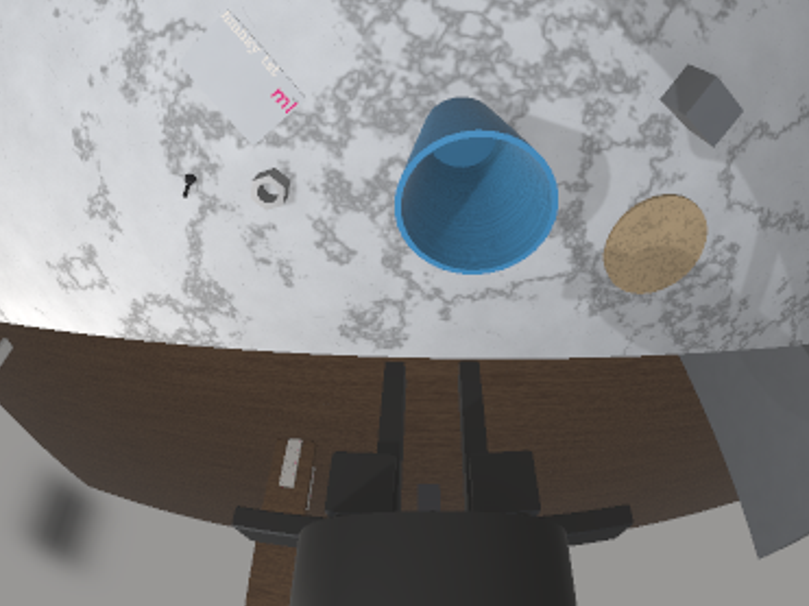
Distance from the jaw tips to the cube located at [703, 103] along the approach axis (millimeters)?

149 millimeters

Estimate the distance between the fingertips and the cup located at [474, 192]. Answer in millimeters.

152 millimeters

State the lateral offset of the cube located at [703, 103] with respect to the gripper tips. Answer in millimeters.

Right: 174 millimeters

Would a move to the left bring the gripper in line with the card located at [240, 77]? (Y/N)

Y

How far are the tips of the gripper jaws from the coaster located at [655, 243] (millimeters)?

273 millimeters

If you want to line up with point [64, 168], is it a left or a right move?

Left

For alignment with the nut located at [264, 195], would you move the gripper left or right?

Left

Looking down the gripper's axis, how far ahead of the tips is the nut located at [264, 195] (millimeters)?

181 millimeters

